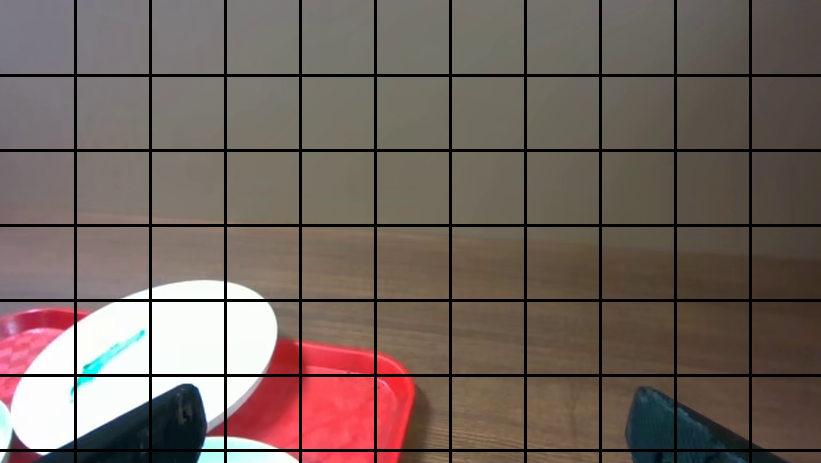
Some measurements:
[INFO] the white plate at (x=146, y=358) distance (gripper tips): 36.2 cm
